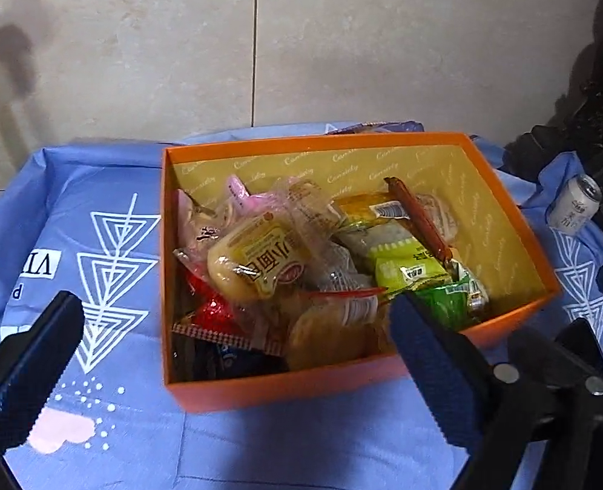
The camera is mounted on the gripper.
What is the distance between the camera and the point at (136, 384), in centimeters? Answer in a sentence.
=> The z-distance from the camera to the point at (136, 384) is 30.3 centimeters.
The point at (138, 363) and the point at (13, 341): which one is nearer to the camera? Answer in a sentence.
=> Of the point at (13, 341) and the point at (138, 363), the one nearer the lens is the point at (13, 341).
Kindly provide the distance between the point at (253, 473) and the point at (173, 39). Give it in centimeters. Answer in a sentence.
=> Measured point to point, the point at (253, 473) and the point at (173, 39) are 44.0 centimeters apart.
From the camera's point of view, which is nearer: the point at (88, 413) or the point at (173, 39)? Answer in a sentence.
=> Comparing the point at (88, 413) and the point at (173, 39), the smaller distance from the camera belongs to the point at (88, 413).
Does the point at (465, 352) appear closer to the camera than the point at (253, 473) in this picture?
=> yep
